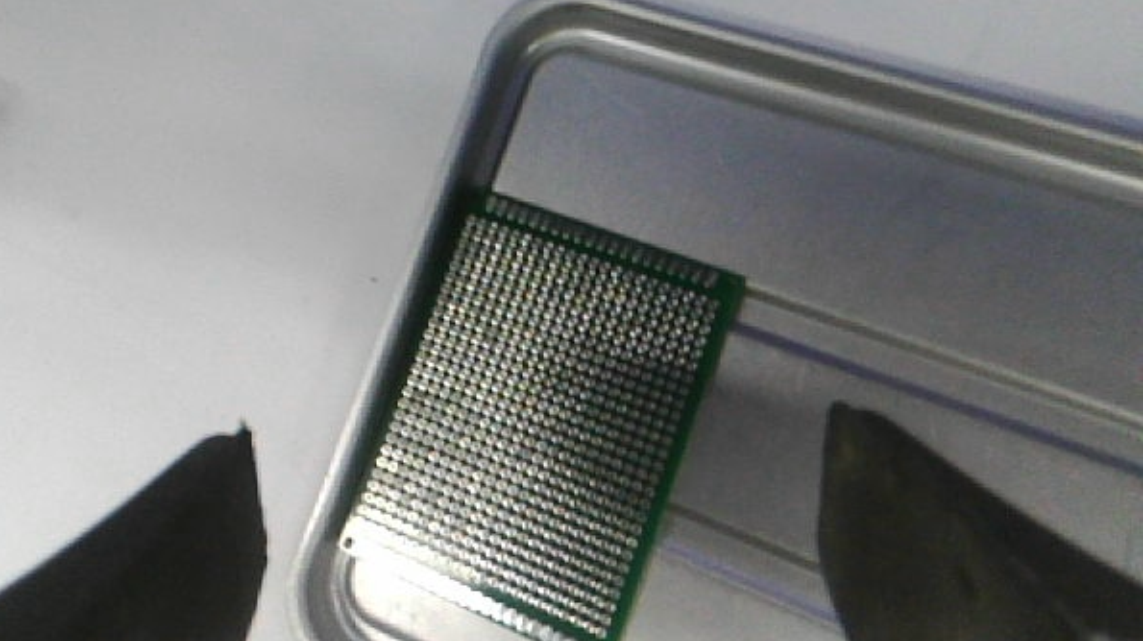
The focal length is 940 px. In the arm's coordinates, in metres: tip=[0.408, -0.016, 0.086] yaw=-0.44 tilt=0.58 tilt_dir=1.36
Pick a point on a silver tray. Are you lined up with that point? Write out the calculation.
Silver tray: at (932, 237)
Spot straight below the gripper: (601, 470)
Offset right in the picture ≈ 0.065 m
Offset up in the picture ≈ 0.044 m
Picture right, in the arm's axes = (cos(yaw), sin(yaw)) = (cos(-0.44), sin(-0.44)) = (0.905, -0.426)
Picture up, in the arm's axes = (-sin(yaw), cos(yaw)) = (0.426, 0.905)
Move = offset right * picture right + offset up * picture up = 0.065 * (0.905, -0.426) + 0.044 * (0.426, 0.905) = (0.078, 0.012) m
Goal = tip + move = (0.408, -0.016) + (0.078, 0.012) = (0.486, -0.004) m
Length of the move = sqrt(0.078^2 + 0.012^2) = 0.079 m
Lined up (within 0.02 m)? 0.079 >= 0.02, so no
